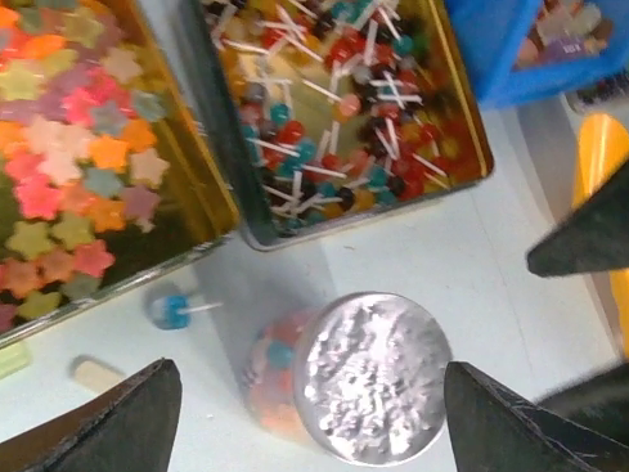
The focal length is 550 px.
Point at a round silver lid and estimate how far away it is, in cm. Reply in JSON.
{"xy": [373, 351], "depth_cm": 26.7}
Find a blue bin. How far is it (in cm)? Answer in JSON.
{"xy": [483, 32], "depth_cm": 36.2}
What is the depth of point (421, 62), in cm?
40.4
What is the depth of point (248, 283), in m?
0.352
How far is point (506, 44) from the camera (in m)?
0.350
